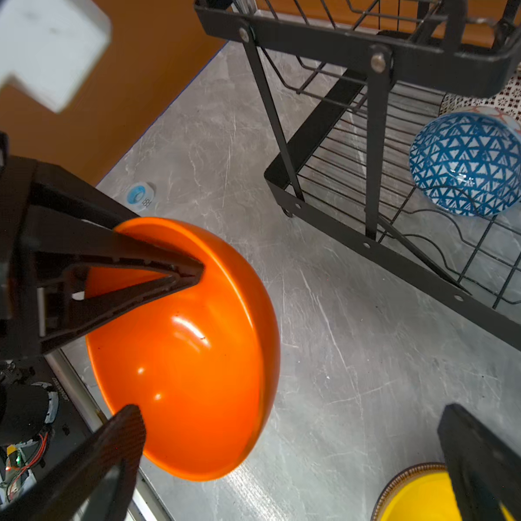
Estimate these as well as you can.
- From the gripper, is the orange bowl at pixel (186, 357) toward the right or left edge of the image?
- left
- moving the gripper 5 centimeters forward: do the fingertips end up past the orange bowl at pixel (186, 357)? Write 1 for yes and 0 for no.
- 0
